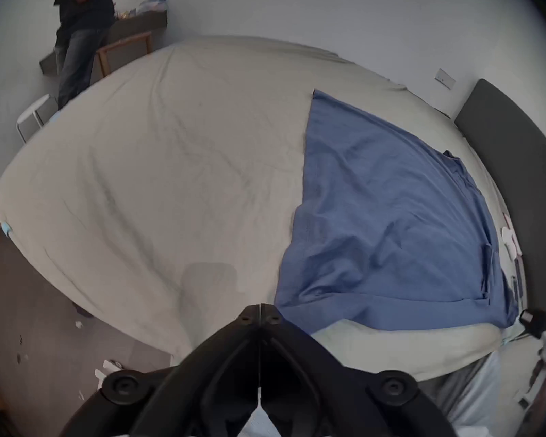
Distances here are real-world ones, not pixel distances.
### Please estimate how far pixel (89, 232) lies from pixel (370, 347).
Around 0.353 meters.

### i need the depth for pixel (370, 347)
Around 0.169 meters.

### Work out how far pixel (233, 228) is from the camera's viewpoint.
Around 0.199 meters.

